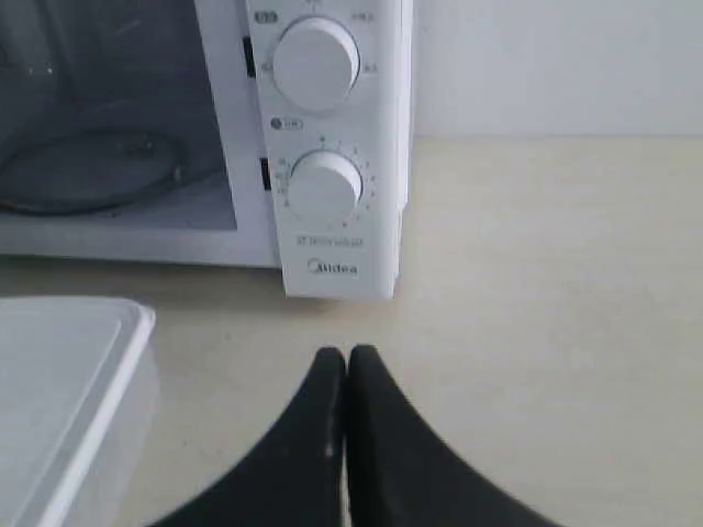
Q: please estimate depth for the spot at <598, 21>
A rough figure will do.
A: 576 mm
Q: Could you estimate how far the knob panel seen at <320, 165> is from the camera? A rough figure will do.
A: 326 mm
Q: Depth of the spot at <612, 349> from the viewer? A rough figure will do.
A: 373 mm
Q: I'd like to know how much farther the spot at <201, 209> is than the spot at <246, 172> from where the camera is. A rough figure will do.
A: 104 mm
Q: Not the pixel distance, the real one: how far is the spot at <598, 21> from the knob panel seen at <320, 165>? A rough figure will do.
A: 418 mm
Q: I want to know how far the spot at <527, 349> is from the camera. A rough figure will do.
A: 377 mm
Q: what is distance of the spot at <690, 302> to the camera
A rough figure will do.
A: 409 mm
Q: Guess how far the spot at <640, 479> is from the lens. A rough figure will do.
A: 294 mm
